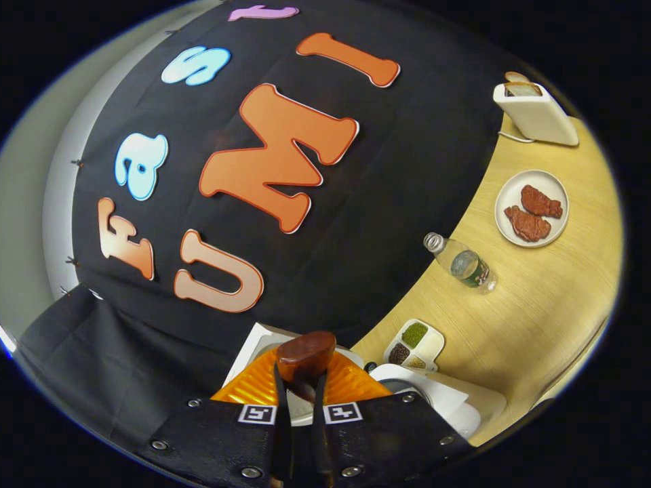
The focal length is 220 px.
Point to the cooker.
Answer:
[445, 400]

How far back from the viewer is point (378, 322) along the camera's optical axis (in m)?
0.700

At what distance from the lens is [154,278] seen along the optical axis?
1.923 ft

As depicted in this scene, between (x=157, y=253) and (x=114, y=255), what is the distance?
267 mm

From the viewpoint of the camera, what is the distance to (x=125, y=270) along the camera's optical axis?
1.900 feet

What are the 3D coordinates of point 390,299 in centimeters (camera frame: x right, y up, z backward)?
(21.1, -19.7, -65.3)

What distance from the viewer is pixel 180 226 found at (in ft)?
1.671

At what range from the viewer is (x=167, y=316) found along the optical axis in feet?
2.228

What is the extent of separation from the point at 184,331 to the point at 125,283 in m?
0.363

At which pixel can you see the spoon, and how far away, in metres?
(306,354), 0.089 metres

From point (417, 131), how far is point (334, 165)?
245 mm

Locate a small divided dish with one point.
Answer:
(414, 342)

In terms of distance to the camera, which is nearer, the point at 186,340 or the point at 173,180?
the point at 173,180

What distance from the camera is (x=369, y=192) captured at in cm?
50.7

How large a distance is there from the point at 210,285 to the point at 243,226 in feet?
0.869

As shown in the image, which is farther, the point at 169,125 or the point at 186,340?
the point at 186,340

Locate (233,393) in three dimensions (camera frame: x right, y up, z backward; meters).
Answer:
(-0.038, -0.077, -0.069)

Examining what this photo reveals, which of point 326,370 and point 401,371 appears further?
point 401,371

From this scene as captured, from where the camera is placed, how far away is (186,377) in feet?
1.967

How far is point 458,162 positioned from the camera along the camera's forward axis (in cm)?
47.2
